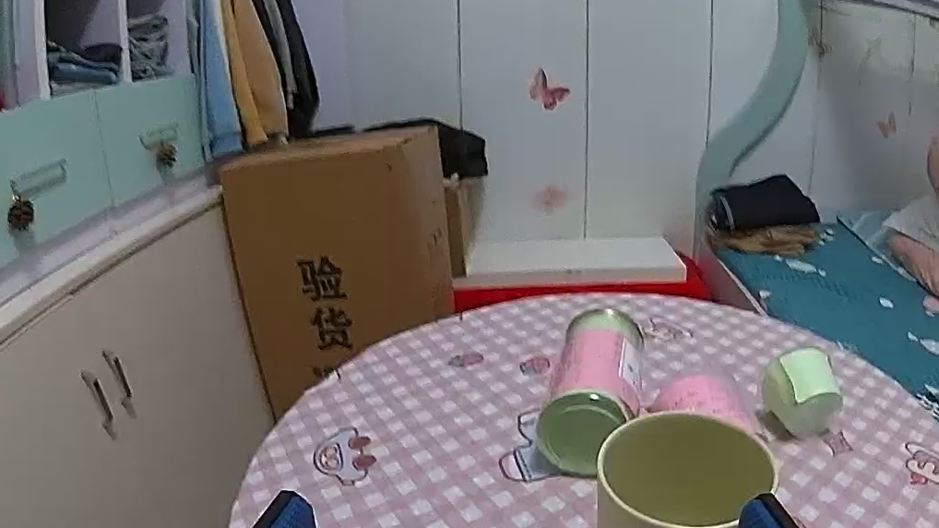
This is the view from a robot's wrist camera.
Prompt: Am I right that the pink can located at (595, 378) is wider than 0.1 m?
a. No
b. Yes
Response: a

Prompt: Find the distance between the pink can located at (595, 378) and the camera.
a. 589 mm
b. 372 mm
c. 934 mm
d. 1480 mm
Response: b

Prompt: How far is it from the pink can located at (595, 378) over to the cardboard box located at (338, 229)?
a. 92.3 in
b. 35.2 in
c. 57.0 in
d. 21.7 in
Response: b

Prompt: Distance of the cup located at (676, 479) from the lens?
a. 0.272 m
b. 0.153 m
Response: a

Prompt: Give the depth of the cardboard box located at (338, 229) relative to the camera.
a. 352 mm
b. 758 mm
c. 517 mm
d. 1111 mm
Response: d

